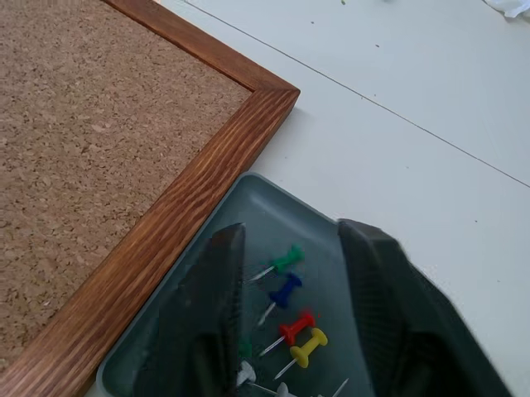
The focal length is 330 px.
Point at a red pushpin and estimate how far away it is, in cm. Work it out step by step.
Position in the image: (287, 331)
Edge pixels: (263, 356), (310, 314)
Apparent span = sqrt((310 - 263)**2 + (356 - 314)**2) = 63 px
Physical span ~ 2.4 cm
Distance from the camera = focal length * physical span / apparent span = 330 * 2.4 / 63 = 12.6 cm
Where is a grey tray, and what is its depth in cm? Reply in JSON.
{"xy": [278, 221], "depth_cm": 14.5}
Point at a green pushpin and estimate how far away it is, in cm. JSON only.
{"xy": [295, 255], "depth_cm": 14.0}
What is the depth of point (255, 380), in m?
0.113
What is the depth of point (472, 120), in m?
0.243
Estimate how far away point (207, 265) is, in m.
0.075
